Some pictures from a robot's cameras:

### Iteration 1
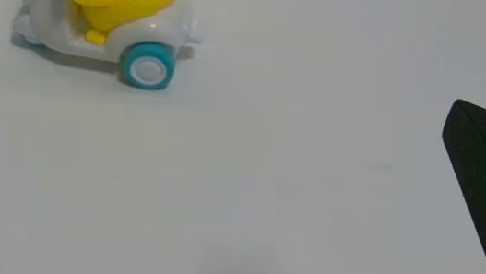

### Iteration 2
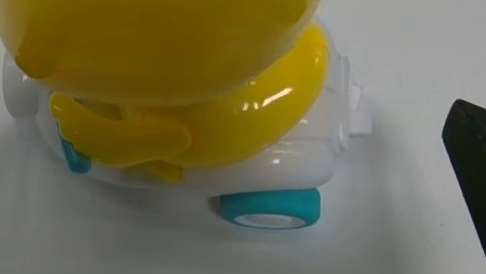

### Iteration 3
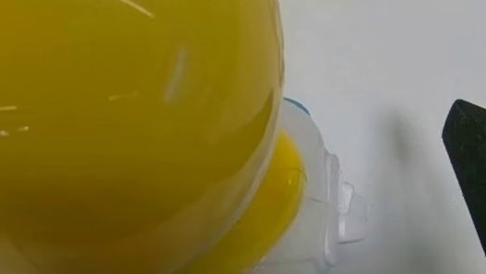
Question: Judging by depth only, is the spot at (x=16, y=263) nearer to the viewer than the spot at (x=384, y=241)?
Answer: Yes.

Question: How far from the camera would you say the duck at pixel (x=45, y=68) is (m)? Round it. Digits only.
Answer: 0.06

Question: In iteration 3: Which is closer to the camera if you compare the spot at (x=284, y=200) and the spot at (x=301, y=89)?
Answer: spot at (x=284, y=200)

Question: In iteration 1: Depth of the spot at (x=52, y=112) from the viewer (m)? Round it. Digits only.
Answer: 0.27

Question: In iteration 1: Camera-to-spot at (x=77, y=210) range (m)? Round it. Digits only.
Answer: 0.24

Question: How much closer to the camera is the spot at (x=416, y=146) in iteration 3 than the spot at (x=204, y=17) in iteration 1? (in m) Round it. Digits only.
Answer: 0.18

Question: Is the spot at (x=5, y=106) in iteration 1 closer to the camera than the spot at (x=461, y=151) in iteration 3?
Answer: No.

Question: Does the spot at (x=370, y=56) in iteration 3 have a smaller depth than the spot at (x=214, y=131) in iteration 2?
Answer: No.

